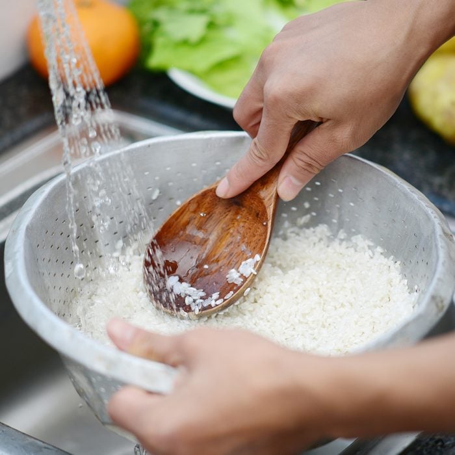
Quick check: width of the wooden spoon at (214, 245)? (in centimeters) 6.2 centimeters
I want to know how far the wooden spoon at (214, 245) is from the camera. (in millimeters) 592 millimeters
